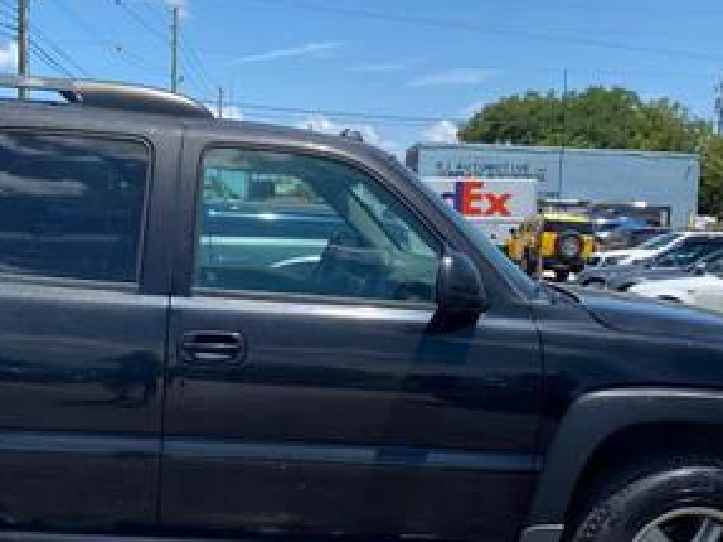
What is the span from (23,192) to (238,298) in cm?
82

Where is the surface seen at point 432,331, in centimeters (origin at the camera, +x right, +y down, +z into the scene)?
(23, 20, 383)

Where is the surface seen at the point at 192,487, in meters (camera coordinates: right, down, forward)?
(-0.55, 0.71, 3.71)

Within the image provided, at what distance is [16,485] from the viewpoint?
3637mm

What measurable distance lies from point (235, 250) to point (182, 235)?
19 centimetres

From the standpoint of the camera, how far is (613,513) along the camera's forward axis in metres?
3.95

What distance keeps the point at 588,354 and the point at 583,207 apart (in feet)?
142

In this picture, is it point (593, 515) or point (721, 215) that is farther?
point (721, 215)

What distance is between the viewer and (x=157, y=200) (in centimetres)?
382

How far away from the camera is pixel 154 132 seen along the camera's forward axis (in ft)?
12.8

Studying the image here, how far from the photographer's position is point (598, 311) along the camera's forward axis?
13.5 ft

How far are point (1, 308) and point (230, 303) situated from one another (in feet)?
2.45

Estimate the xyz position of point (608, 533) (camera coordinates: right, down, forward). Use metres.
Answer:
(0.81, 0.88, 3.95)

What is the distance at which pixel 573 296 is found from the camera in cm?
436

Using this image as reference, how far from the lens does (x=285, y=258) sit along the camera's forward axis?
12.9 feet

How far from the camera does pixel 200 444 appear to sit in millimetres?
3690

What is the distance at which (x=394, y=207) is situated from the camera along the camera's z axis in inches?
158

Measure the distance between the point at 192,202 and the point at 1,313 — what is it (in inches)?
29.1

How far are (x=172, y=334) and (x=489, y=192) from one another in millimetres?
19507

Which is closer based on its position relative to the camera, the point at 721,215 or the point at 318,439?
the point at 318,439

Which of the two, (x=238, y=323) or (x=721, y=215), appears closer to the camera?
(x=238, y=323)
